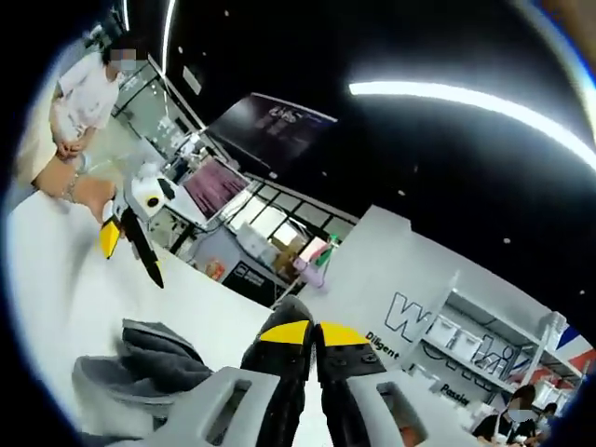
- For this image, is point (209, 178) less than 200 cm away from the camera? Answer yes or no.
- yes
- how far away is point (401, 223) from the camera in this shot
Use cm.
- 285 cm.
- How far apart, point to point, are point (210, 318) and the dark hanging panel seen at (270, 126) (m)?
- I get 0.74 m.
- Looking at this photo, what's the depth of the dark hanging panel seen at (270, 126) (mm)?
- Roughly 733 mm.
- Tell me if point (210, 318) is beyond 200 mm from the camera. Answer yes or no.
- yes
